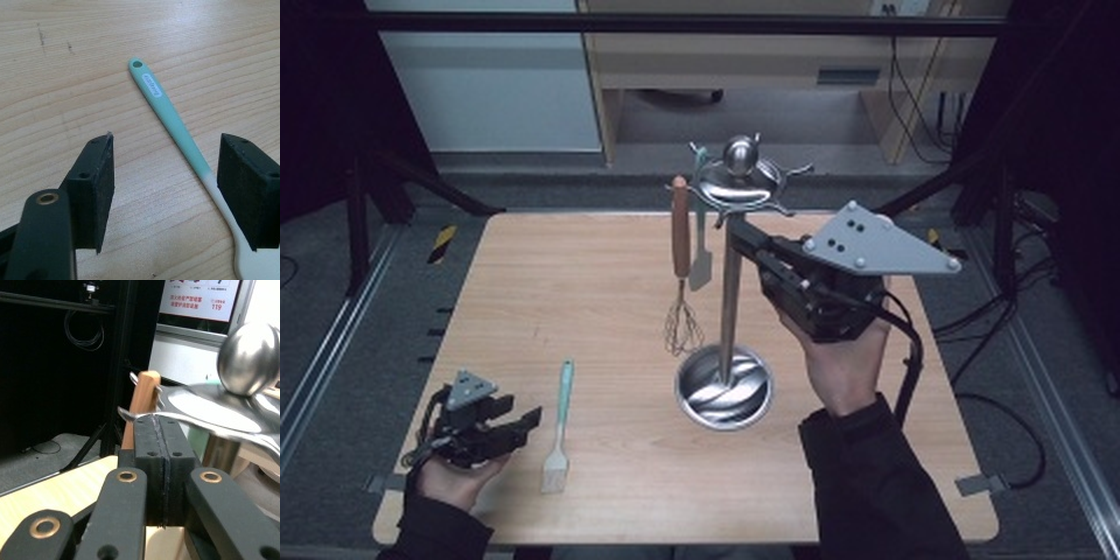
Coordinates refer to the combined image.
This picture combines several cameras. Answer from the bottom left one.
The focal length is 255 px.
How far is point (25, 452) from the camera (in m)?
1.732
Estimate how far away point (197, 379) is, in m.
1.561
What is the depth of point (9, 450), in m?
1.571
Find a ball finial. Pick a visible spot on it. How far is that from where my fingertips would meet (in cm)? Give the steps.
Where the fingertips would meet: pixel (152, 434), depth: about 11.2 cm
Ball finial: pixel (252, 350), depth: about 11.7 cm
Ahead = object depth - fingertip depth = 11.7 - 11.2 = 0.5 cm
Right of the fingertips: about 4.7 cm
Down from the fingertips: about -3.9 cm
Distance = sqrt(ahead^2 + right^2 + down^2) = sqrt(0.5^2 + 4.7^2 + (-3.9)^2) = 6.1 cm
